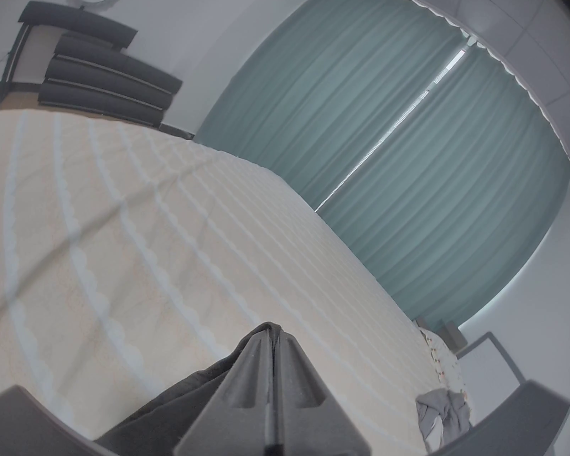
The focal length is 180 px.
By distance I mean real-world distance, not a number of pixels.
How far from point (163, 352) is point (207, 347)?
0.154ft

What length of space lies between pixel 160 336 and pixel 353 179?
153.6cm

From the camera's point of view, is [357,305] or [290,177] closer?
[357,305]

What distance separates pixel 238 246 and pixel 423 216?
149.2cm

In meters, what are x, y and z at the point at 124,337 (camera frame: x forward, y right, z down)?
(0.110, -0.140, 0.094)

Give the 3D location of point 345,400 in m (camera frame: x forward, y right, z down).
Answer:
(0.219, 0.104, 0.275)

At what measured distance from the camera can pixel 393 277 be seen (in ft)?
4.557

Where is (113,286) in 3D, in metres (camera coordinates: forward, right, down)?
(0.131, -0.167, 0.055)

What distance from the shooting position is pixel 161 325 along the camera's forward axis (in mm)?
144

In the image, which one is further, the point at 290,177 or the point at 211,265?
the point at 290,177

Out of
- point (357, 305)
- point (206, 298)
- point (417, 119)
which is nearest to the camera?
point (206, 298)

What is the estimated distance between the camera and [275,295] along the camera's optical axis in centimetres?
30.8

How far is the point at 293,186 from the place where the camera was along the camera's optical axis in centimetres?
162.1

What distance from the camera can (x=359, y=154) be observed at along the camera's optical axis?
4.537 feet

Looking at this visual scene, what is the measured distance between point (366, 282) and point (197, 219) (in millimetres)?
833

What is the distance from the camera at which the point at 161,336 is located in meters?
0.135

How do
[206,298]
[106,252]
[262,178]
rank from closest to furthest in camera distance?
[106,252] → [206,298] → [262,178]

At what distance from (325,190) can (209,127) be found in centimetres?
148.7

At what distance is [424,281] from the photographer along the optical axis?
1296 mm

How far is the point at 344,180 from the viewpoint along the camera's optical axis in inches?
57.27

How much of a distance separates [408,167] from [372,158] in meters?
0.285

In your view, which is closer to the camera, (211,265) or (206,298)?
(206,298)

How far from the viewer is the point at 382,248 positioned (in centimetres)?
140.5
